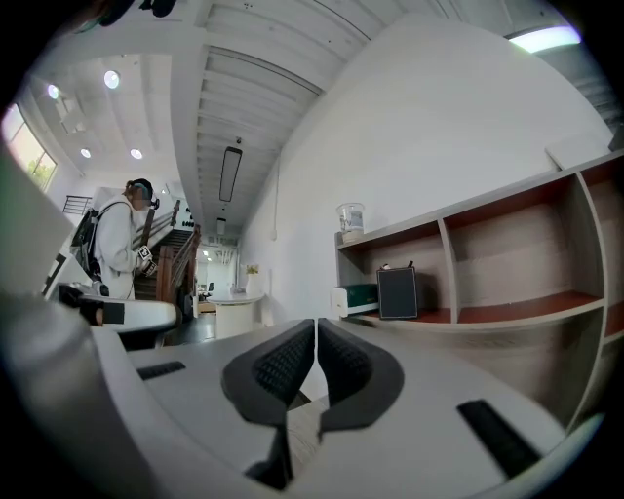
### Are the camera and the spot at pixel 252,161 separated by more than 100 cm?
yes

